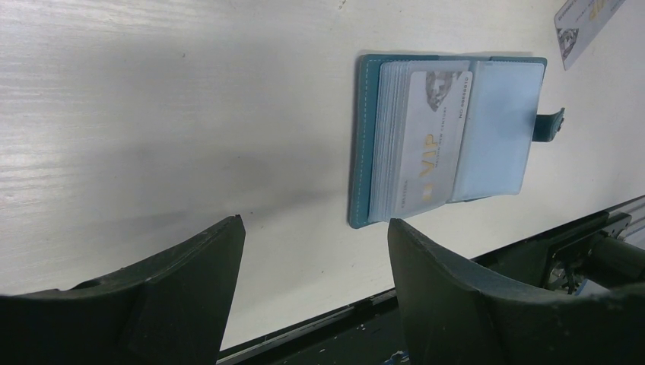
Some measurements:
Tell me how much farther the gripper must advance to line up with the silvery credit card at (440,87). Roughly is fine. Still 82 millimeters.
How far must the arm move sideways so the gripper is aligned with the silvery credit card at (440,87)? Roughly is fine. Approximately 68 millimeters to the right.
